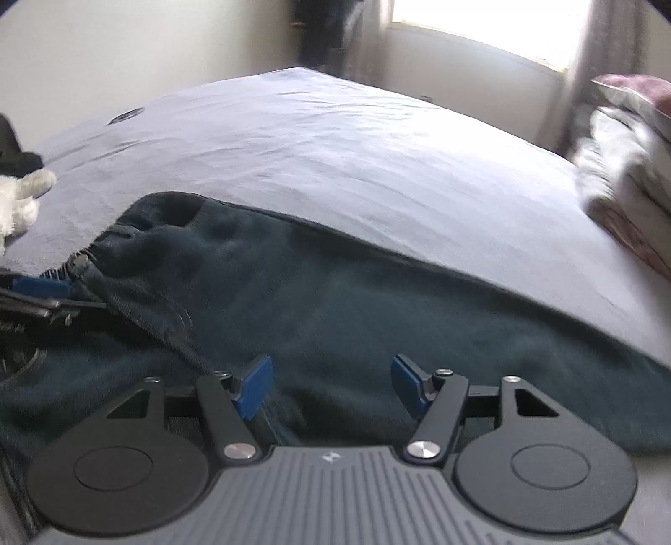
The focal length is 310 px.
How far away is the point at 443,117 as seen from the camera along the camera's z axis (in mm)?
960

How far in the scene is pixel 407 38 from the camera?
167.6 centimetres

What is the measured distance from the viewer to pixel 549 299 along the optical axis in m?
0.302

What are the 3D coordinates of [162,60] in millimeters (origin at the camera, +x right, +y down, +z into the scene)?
(-919, -1212, 1170)

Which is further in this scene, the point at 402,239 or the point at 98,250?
the point at 402,239

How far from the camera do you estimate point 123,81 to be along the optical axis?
1.071m

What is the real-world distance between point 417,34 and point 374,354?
2370 millimetres

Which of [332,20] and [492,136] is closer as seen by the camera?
[492,136]

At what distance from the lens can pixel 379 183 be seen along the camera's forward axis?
44.5cm

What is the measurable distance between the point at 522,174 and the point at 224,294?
0.737 metres

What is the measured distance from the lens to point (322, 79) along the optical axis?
1226mm

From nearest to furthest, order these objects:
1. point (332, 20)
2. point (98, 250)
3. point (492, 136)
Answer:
point (98, 250) < point (492, 136) < point (332, 20)

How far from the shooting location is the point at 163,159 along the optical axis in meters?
0.451

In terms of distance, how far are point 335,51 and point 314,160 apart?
6.401 feet

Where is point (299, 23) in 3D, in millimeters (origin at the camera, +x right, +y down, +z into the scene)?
(-233, -1865, 1639)

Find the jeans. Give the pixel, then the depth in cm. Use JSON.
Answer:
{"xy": [357, 302], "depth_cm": 26.0}

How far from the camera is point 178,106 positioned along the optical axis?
2.413 ft

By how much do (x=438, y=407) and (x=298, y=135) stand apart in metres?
0.609
